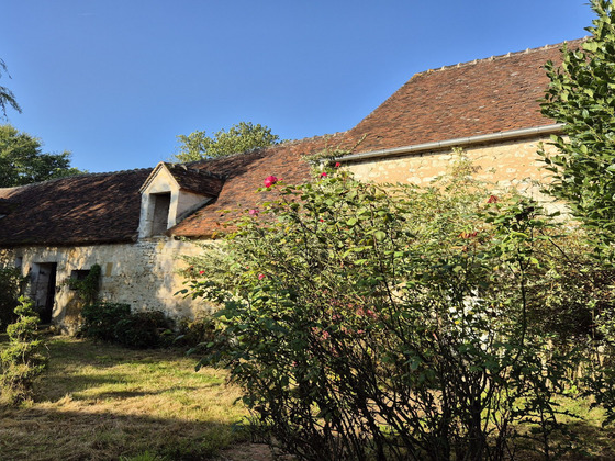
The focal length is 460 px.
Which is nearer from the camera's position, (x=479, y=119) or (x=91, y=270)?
(x=479, y=119)

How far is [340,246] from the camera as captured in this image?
10.6 feet

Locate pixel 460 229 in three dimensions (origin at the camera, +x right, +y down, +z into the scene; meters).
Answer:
(1.23, -0.01, 3.61)

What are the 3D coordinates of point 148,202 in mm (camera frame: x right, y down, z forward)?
(-4256, -756, 12419)

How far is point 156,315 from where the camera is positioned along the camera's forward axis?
1128 cm

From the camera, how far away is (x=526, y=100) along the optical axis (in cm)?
872

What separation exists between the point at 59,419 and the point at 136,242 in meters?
7.48

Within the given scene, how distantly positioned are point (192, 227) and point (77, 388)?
16.8 feet

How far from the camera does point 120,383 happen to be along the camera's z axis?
23.7ft

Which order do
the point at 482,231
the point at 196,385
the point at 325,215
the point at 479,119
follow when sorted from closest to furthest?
1. the point at 325,215
2. the point at 482,231
3. the point at 196,385
4. the point at 479,119

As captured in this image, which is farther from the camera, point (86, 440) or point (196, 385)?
point (196, 385)

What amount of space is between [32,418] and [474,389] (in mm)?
4961

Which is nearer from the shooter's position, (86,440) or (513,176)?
(86,440)

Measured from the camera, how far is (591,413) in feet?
18.2

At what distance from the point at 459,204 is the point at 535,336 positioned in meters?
2.09

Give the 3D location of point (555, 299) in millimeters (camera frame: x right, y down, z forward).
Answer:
(2200, 608, 3978)

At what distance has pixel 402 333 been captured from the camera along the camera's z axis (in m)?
2.76

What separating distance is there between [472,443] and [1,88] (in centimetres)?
1258

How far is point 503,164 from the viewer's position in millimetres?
7971

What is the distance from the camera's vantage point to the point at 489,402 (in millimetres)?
2895

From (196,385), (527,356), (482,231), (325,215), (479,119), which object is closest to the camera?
(527,356)

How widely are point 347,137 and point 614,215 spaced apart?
27.0 feet

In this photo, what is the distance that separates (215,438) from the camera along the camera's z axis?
15.3ft
